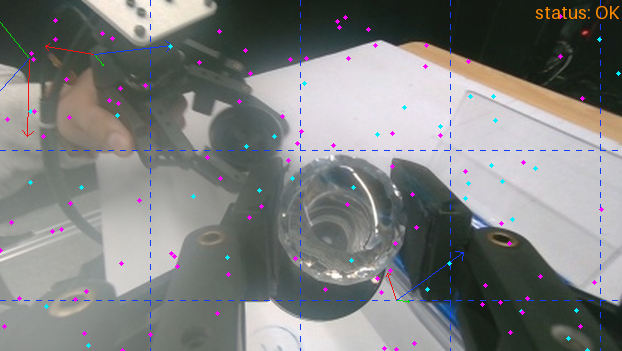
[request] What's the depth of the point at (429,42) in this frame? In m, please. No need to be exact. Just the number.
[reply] 1.37
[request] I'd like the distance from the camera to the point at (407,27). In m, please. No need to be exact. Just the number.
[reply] 1.37
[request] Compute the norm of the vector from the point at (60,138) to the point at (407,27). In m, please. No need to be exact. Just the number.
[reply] 1.40
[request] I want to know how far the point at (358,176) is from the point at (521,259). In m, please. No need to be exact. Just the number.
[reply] 0.04
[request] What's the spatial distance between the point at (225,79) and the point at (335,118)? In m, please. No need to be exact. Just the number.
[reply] 0.18
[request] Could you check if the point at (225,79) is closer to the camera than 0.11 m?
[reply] nope
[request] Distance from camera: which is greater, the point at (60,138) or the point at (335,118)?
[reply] point at (335,118)
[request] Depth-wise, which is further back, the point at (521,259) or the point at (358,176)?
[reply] point at (358,176)
